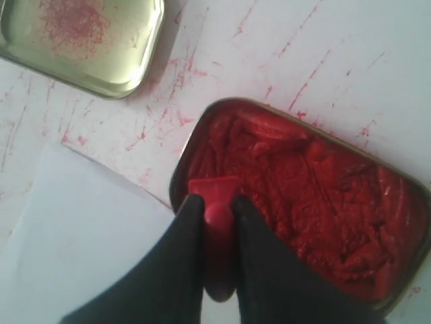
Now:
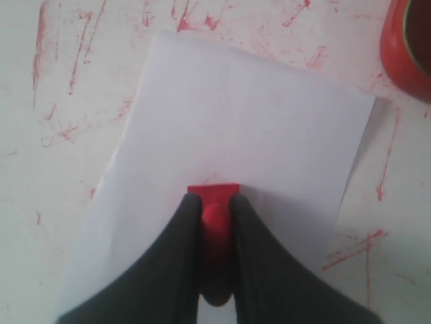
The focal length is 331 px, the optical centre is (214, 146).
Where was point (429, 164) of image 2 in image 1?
hidden
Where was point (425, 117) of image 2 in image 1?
hidden
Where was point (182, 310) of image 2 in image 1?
on the gripper
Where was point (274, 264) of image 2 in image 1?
on the gripper
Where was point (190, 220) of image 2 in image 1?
on the gripper
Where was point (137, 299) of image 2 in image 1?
on the gripper
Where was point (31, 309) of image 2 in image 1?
out of view
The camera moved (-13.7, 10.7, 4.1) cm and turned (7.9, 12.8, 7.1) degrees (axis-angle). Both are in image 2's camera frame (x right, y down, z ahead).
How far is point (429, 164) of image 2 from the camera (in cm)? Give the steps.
In image 1: hidden, so can't triangulate
Estimated depth: about 14.8 cm
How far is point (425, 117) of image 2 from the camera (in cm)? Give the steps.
In image 1: hidden, so can't triangulate
Estimated depth: about 15.1 cm
